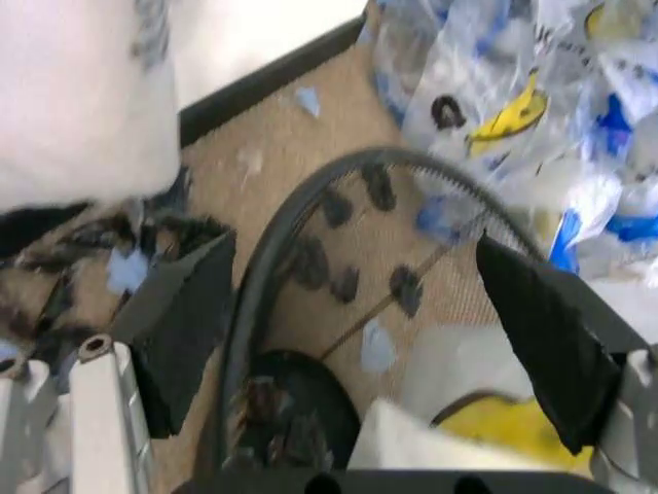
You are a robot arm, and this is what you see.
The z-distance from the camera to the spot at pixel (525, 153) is 52 cm.
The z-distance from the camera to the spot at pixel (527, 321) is 10 cm.
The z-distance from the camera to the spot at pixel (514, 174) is 54 cm.
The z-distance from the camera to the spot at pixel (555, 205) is 53 cm.
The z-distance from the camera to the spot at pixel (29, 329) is 29 cm.
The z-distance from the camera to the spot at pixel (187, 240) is 38 cm.
